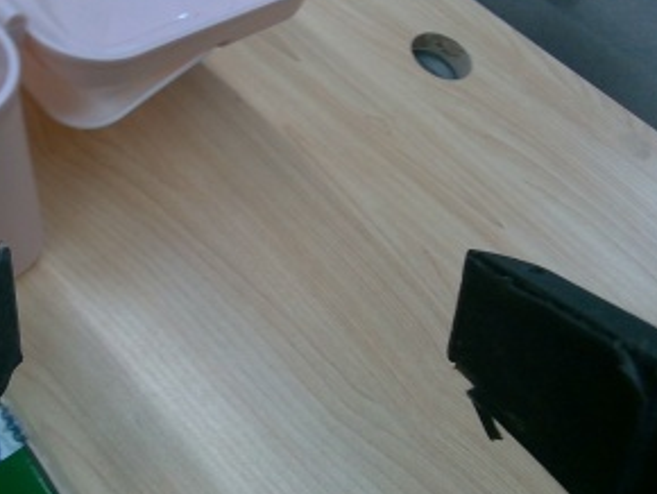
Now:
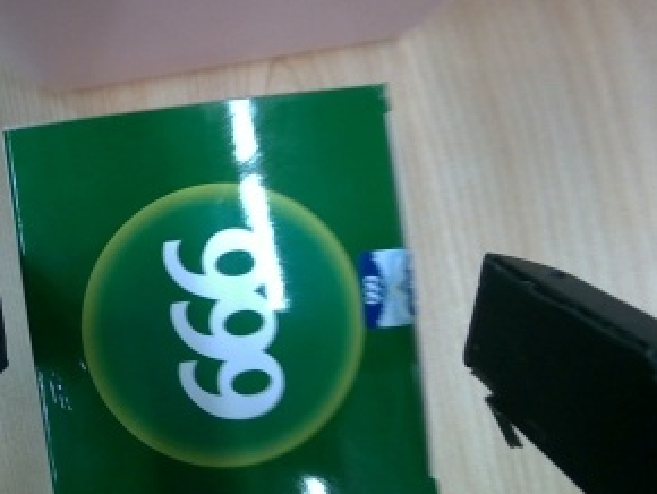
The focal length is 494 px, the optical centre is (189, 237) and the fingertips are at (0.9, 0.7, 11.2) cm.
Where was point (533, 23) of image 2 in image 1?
[130, 224]
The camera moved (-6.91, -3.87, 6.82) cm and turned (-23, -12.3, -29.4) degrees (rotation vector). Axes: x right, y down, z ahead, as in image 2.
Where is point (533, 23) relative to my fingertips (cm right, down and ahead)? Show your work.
Match in image 1: (130, 224)
Lens distortion: small
Without the rotation = (130, 224) rotated by (23, 12.3, 29.4) degrees = (302, 18)
Parallax in x = 302 - 533 = -231 px
Pixels from centre = 302 - 189 = 113 px
Depth = (focal length * move right - pixels from centre * move ahead) / parallax = (494 * (-6.91) - 113 * 6.82) / (-231) = (-3413.54 - 770.66) / (-231) = -4184.2 / (-231) = 18.1 cm
Right of the camera = (x - centre x) * depth / focal length = (533 - 189) * 18.1 / 494 = 12.6 cm
Down from the camera = (y - centre y) * depth / focal length = (23 - 237) * 18.1 / 494 = -7.8 cm
From the fingertips = (right, down, depth) - fingertips = (12.6, -7.8, 18.1) - (0.9, 0.7, 11.2) = (11.7, -8.5, 6.9) cm
Is that point where the fingertips would close? no
